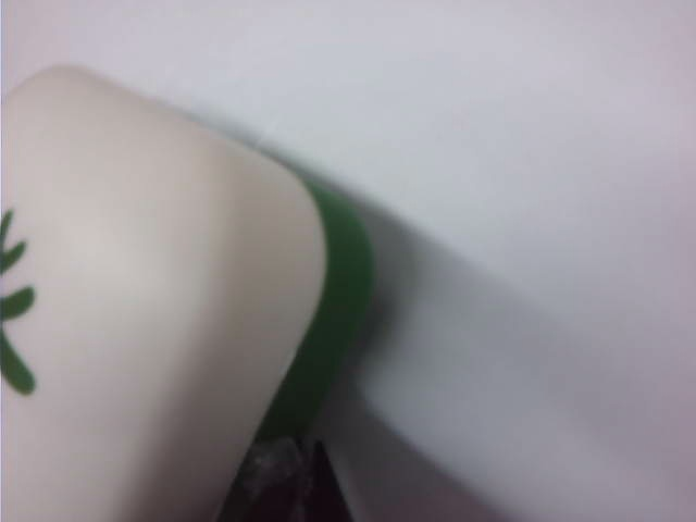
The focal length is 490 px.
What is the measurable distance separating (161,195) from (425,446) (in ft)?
0.263

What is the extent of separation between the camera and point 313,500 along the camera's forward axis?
0.080 meters

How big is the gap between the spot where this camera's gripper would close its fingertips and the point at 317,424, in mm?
28

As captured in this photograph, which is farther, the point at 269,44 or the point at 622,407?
the point at 269,44

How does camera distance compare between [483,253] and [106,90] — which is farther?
[483,253]

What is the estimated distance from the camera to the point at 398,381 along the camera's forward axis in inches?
4.59

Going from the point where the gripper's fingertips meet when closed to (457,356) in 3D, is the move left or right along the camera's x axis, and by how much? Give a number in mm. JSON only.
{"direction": "right", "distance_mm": 32}

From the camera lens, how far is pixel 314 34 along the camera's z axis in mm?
137

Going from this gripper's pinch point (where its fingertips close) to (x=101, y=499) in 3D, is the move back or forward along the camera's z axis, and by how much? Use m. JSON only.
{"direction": "back", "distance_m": 0.030}

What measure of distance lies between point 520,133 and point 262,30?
8.1 cm

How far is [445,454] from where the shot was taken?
11.1cm

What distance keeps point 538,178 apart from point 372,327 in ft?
0.168

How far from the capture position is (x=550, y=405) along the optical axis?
102 millimetres

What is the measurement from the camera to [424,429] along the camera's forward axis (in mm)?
113

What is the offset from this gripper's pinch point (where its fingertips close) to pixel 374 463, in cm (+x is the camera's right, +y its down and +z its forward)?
(1.4, 1.1, 2.2)

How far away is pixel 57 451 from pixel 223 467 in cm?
2.3

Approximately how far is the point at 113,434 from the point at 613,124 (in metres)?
0.107

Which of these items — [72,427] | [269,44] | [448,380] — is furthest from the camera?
[269,44]

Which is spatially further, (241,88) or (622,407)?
(241,88)

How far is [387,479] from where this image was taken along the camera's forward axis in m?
0.116

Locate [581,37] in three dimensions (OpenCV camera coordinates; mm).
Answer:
(49, -48, 107)

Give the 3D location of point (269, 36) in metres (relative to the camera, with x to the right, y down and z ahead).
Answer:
(-0.025, -0.064, 0.143)

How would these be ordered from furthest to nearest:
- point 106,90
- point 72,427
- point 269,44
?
point 269,44
point 106,90
point 72,427

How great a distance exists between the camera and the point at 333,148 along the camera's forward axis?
5.16 inches

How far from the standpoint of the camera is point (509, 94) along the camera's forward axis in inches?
4.45

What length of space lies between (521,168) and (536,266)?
0.88 inches

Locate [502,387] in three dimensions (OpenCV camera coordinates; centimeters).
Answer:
(3.2, 2.8, 10.7)
